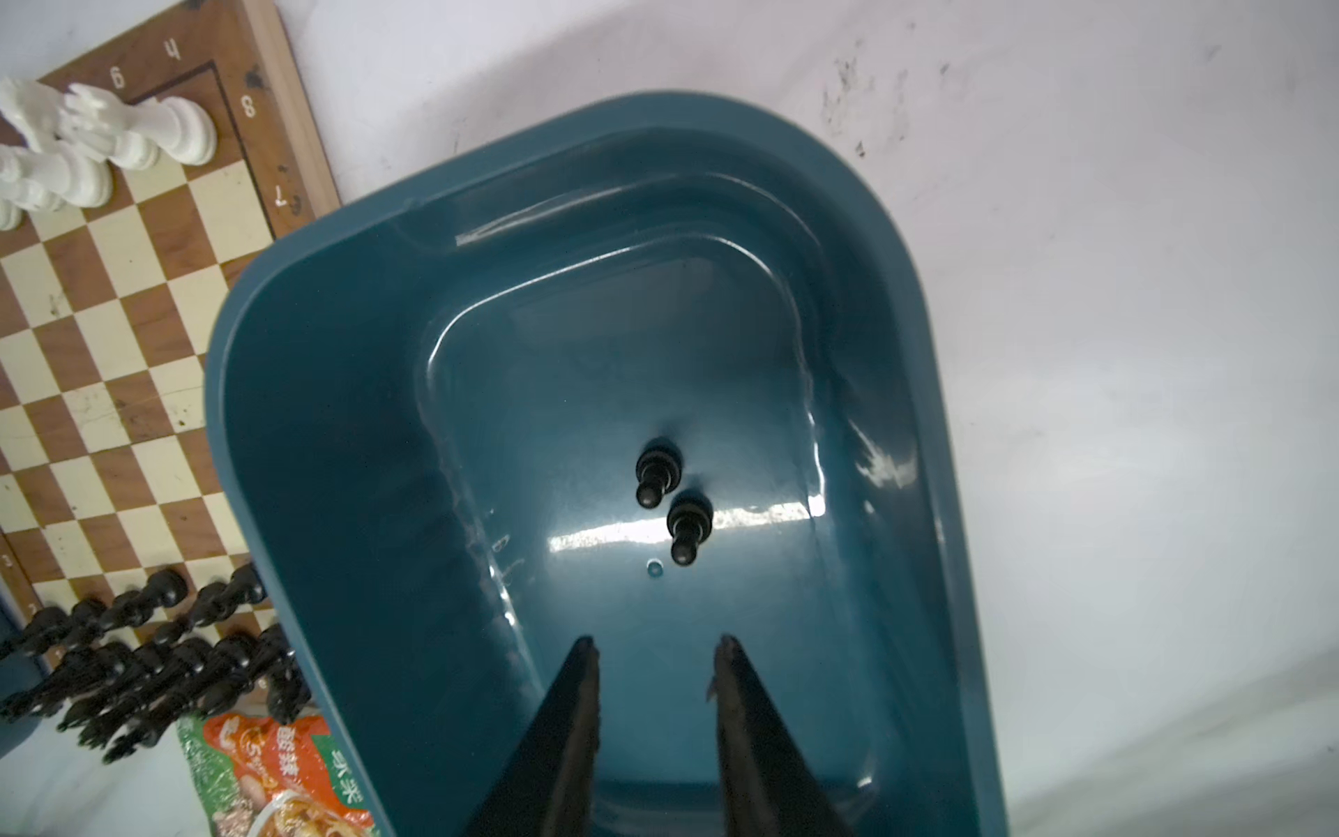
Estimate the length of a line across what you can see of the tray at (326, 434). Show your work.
True size ≈ 15.9 cm
Opposite edges: (253, 555), (950, 445)
Size in pixels = √((950 - 253)² + (555 - 445)²) = 706 px
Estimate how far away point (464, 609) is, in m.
0.168
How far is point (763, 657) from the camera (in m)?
0.173
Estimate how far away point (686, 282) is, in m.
0.146
